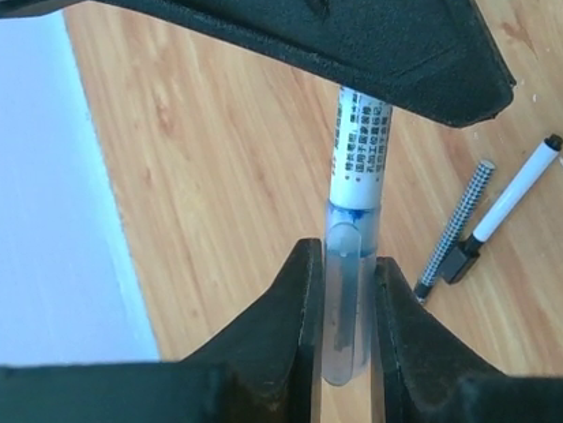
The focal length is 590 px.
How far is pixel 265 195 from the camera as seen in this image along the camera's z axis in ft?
1.569

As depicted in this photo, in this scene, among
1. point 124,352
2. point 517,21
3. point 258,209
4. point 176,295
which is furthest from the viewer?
point 124,352

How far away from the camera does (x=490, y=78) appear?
0.100 m

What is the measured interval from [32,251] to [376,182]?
0.610m

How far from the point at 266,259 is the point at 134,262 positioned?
0.786 feet

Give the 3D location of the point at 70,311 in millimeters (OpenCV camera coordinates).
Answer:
(-221, 105, 656)

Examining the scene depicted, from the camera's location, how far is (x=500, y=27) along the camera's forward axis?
30.0 centimetres

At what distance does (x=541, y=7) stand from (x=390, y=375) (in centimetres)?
26.8

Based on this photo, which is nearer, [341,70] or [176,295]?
[341,70]

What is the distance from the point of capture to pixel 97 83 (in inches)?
27.51

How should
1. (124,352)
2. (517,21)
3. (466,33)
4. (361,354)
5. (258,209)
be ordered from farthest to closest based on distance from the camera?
(124,352) > (258,209) > (517,21) > (361,354) > (466,33)

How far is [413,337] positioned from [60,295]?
0.625 metres

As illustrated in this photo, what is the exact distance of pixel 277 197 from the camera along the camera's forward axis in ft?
1.528

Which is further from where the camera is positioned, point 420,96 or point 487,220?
point 487,220

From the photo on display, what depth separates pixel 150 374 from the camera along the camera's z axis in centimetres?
3.6

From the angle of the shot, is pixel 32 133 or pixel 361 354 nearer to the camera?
pixel 361 354

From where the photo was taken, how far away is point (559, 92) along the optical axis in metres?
0.279

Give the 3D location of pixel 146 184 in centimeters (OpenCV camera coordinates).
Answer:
(-13.8, -2.8, 63.4)

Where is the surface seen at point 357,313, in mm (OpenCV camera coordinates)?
(17, 22, 128)

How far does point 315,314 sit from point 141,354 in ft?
1.997

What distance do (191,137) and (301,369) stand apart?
1.602 ft

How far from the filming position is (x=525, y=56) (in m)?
0.291

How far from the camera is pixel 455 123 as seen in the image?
0.105 metres
